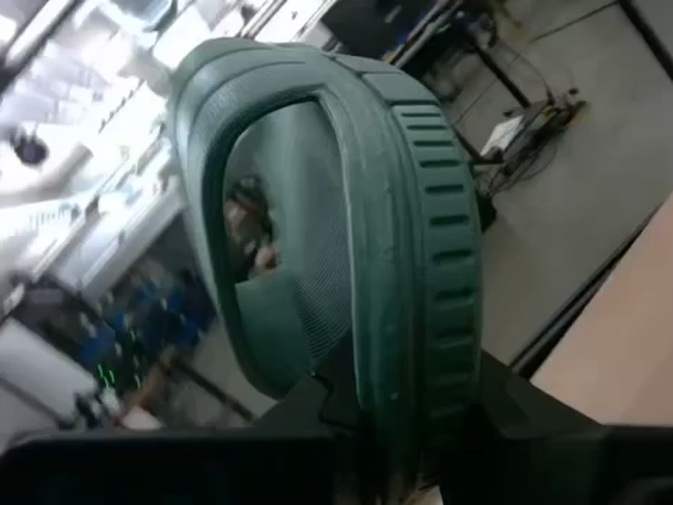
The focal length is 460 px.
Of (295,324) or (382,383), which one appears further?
(295,324)

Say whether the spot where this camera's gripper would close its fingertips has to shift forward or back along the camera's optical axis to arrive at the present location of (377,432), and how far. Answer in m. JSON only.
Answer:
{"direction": "back", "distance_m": 0.039}

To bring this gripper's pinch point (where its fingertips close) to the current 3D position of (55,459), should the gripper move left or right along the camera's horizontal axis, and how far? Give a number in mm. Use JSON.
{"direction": "left", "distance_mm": 36}

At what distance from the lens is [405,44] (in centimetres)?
283.0

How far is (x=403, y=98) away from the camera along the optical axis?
0.081 m

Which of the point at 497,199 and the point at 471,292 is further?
the point at 497,199

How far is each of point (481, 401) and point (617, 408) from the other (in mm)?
248

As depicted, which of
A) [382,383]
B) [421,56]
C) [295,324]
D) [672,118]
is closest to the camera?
[382,383]

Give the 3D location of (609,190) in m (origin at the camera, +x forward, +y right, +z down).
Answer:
(1.993, 1.231, -0.282)

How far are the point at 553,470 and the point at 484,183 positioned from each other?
3098 mm

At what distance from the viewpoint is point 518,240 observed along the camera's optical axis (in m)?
2.315

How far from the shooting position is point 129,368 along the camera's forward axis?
3.504 m

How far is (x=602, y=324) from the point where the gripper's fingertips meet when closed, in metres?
0.264

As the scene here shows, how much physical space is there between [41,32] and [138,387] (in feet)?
7.106

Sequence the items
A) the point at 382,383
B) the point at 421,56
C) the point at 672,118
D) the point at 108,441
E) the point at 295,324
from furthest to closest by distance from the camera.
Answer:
the point at 421,56 → the point at 672,118 → the point at 295,324 → the point at 382,383 → the point at 108,441

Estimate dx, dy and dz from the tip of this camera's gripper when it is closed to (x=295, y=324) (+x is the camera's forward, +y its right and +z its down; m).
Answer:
(0.042, -0.028, 0.004)

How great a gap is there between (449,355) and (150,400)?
337.1 centimetres

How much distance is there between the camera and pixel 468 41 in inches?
110.93

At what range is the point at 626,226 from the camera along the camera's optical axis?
1.739 m

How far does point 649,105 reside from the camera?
2.207 metres

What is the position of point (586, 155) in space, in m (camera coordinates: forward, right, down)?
(2.363, 1.336, -0.520)

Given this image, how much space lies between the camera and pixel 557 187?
93.17 inches

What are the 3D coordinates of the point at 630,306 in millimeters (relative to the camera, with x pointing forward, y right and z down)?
(300, 201, 37)

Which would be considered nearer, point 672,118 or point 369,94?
point 369,94

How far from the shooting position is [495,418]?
0.060 meters

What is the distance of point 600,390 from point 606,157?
232.4cm

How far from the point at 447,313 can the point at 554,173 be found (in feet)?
8.988
